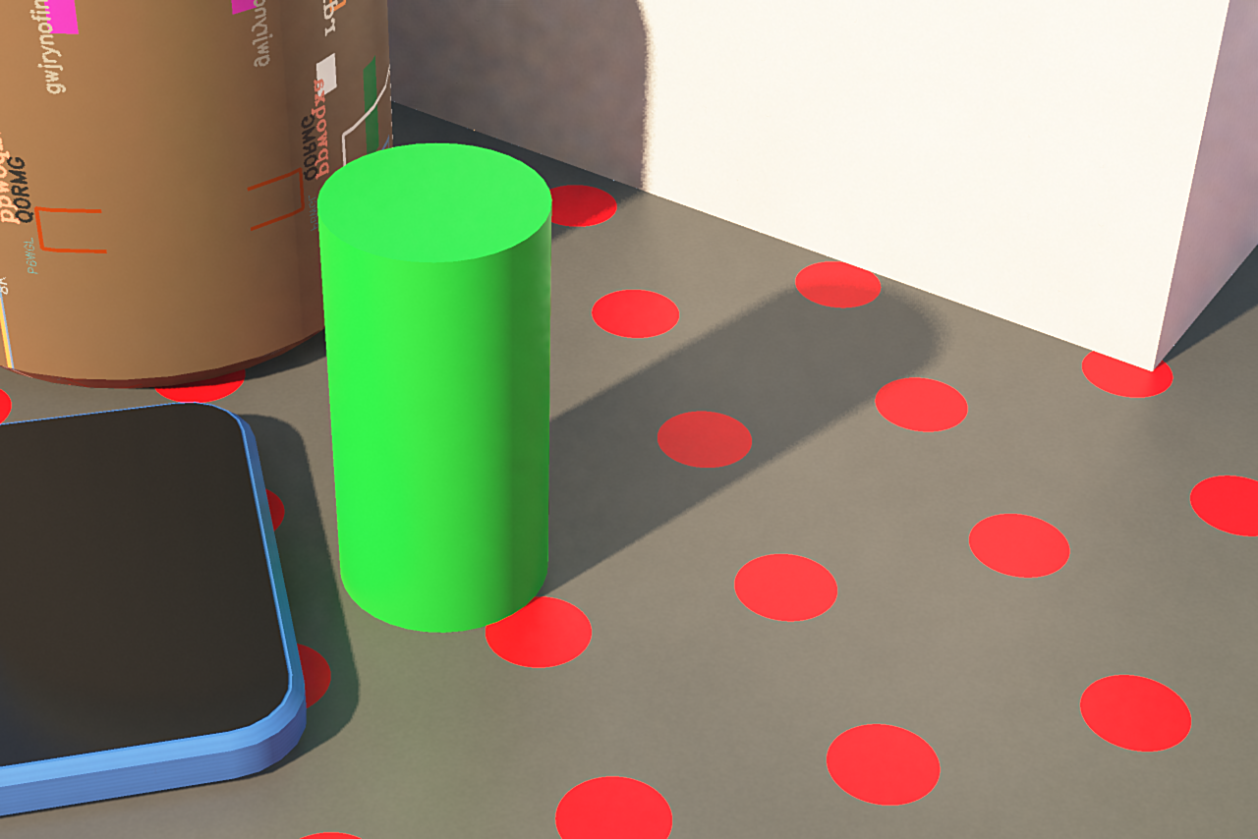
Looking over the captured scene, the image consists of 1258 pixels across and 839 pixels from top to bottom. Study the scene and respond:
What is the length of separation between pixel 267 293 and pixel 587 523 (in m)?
0.065

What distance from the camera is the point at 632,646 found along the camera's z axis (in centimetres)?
31.1

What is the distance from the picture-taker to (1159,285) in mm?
361

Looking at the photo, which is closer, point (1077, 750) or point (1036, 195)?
point (1077, 750)

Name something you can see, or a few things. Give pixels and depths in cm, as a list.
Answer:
- cylinder [438,381]: 28.7 cm

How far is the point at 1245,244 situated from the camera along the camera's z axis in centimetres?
39.7

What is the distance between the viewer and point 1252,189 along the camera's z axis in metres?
0.386

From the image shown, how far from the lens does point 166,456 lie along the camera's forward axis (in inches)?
12.99

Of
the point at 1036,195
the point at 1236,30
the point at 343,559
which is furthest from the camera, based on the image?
the point at 1036,195

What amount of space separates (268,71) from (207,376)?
56 mm

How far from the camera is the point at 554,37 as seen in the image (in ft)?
1.338

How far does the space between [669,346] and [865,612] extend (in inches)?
2.85

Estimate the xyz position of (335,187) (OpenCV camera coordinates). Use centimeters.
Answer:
(-3.9, -3.1, 29.0)

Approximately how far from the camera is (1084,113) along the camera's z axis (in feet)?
1.160

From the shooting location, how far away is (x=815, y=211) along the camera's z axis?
39.4 cm

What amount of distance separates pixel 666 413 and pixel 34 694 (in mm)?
114

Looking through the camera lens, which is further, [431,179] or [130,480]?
[130,480]

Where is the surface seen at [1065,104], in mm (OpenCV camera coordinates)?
(70, -51, 355)
